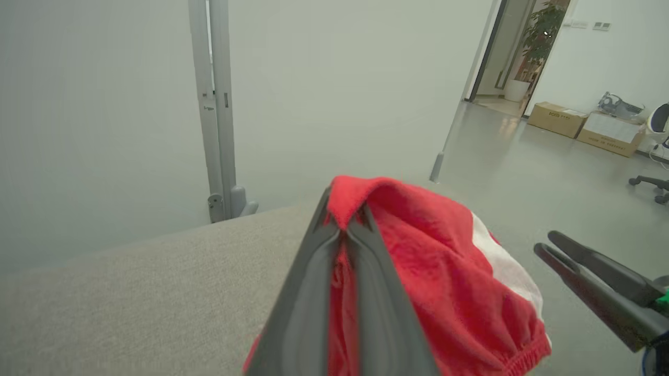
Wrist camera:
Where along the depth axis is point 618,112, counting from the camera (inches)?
Estimated at 85.8 in.
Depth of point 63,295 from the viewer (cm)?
Roughly 24.0 cm.
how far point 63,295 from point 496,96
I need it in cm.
It's about 444.1 cm.
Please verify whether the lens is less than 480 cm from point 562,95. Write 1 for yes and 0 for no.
1
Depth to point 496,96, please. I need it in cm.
That's 359.3 cm.
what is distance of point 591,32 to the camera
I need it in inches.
Around 90.3 in.
